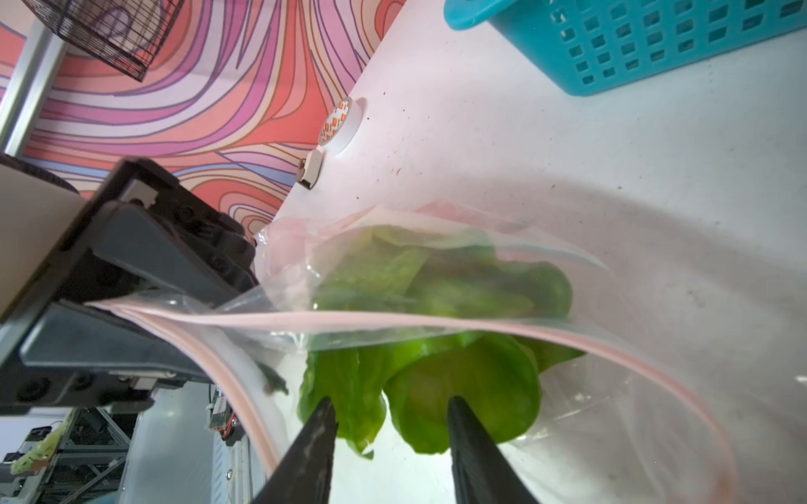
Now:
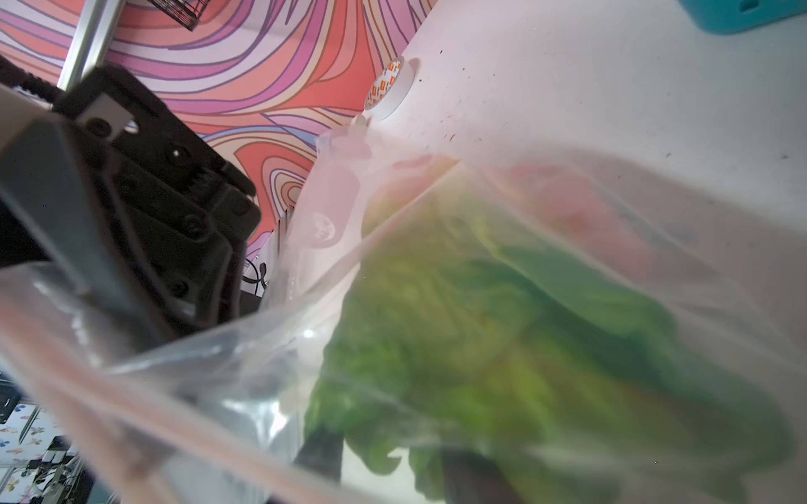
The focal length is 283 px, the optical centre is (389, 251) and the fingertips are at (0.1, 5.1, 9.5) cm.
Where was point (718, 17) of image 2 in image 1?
[571, 87]
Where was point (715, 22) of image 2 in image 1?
[570, 90]
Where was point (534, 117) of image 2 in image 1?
[460, 154]
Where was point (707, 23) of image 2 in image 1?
[567, 90]
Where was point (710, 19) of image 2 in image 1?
[567, 88]
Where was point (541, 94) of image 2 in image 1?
[465, 136]
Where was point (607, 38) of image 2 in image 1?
[508, 93]
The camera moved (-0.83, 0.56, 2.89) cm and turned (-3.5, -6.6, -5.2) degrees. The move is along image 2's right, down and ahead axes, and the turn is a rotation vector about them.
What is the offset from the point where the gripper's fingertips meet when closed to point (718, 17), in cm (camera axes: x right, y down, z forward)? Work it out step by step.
In image 1: (571, 87)
Lens distortion: small
Without the rotation = (571, 87) rotated by (3.5, 6.6, 5.2) degrees = (647, 68)
Parallax in x = 647 - 718 = -71 px
Pixels from centre = 647 - 389 = 258 px
Depth = (focal length * move right - pixels from centre * move ahead) / parallax = (283 * (-0.83) - 258 * 2.89) / (-71) = (-234.89 - 745.62) / (-71) = -980.51 / (-71) = 13.8 cm
Right of the camera ~ 16.1 cm
Down from the camera ~ -10.6 cm
From the fingertips = (right, down, depth) - fingertips = (16.1, -10.6, 13.8) - (0.1, 5.1, 9.5) = (16.0, -15.7, 4.3) cm
Between the fingers? no
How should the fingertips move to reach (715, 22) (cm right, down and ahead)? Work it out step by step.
In image 1: (570, 90)
Lens distortion: small
Without the rotation = (570, 90) rotated by (3.5, 6.6, 5.2) degrees = (645, 71)
Parallax in x = 645 - 715 = -70 px
Pixels from centre = 645 - 389 = 256 px
Depth = (focal length * move right - pixels from centre * move ahead) / parallax = (283 * (-0.83) - 256 * 2.89) / (-70) = (-234.89 - 739.84) / (-70) = -974.73 / (-70) = 13.9 cm
Right of the camera ~ 16.0 cm
Down from the camera ~ -10.5 cm
From the fingertips = (right, down, depth) - fingertips = (16.0, -10.5, 13.9) - (0.1, 5.1, 9.5) = (15.9, -15.6, 4.4) cm
Between the fingers? no
